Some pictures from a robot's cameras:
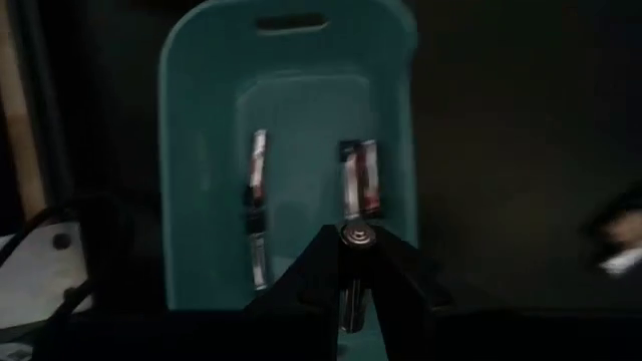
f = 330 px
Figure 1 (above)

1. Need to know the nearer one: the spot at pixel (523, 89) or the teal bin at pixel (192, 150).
teal bin at pixel (192, 150)
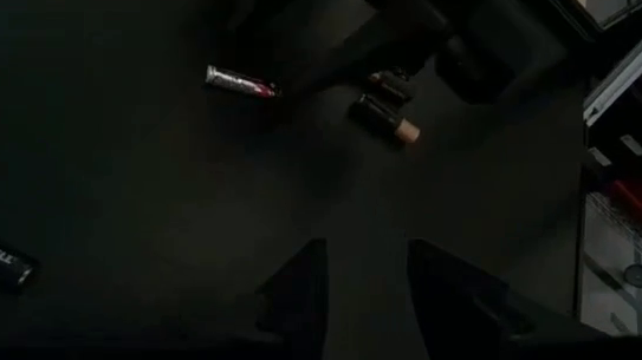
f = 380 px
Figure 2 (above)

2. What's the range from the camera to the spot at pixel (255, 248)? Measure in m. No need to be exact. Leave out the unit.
0.20
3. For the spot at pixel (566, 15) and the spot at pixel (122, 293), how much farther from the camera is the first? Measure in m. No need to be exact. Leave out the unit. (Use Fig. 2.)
0.32
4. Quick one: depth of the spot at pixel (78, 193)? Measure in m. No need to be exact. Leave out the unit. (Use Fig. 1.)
0.19
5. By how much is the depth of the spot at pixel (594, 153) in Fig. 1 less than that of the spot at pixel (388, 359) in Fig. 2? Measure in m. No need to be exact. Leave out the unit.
0.04
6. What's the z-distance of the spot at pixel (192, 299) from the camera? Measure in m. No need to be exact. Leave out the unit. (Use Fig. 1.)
0.14
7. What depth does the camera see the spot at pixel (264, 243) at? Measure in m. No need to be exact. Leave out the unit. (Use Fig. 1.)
0.18
